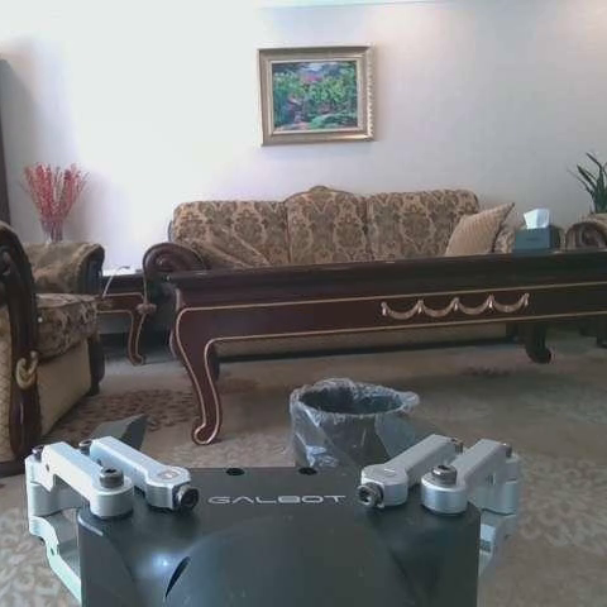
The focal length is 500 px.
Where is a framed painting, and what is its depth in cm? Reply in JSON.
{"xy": [315, 95], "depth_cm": 344.7}
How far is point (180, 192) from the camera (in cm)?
347.5
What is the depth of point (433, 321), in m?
1.468
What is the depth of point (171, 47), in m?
3.382
